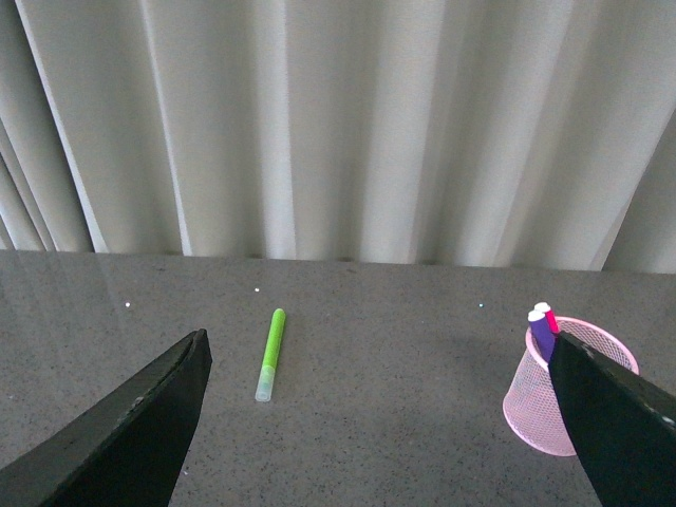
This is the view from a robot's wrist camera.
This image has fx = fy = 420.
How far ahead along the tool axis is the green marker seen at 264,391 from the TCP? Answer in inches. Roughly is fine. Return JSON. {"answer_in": 9}
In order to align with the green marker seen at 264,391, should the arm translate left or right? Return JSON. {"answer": "left"}
